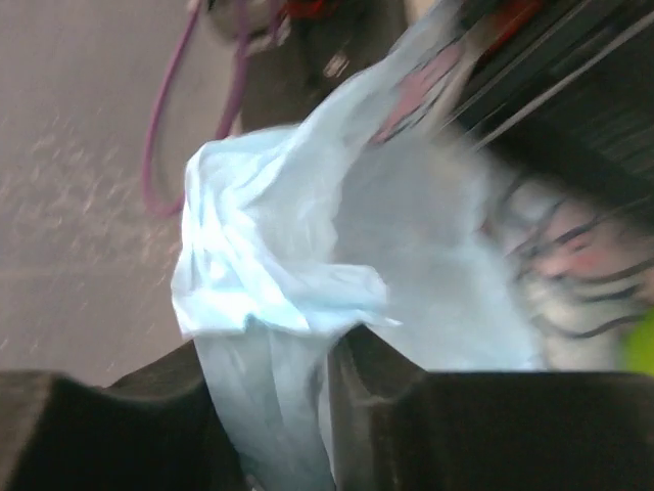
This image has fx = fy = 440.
The Euclidean distance from the surface at (x=539, y=346) to the surface at (x=133, y=73) measures 36.4cm.
Depth comparison of the surface at (x=539, y=346) and the surface at (x=255, y=32): the farther is the surface at (x=255, y=32).
The surface at (x=195, y=98) appears at a camera distance of 34.3cm.
Measured from the camera, the surface at (x=133, y=73) is 36.1cm away.
Comparing how far the surface at (x=214, y=294) and the surface at (x=180, y=153) are from the camera, the nearer is the surface at (x=214, y=294).
Relative to the camera, the surface at (x=95, y=133) sits at a depth of 36.5cm.
The surface at (x=95, y=133) and the surface at (x=180, y=153) are 8.7cm apart.
The distance from the surface at (x=255, y=32) to the surface at (x=195, y=98) is 6.9cm.
